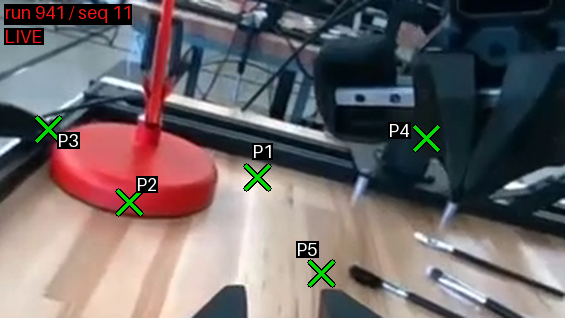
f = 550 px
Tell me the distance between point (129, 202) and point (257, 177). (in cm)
approx. 18.8 centimetres
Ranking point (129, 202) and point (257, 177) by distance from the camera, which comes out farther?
point (257, 177)
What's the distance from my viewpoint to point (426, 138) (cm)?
approx. 29.3 centimetres
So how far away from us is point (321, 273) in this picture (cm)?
approx. 43.5 centimetres
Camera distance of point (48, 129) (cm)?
approx. 47.1 centimetres
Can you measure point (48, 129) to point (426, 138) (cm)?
approx. 33.1 centimetres
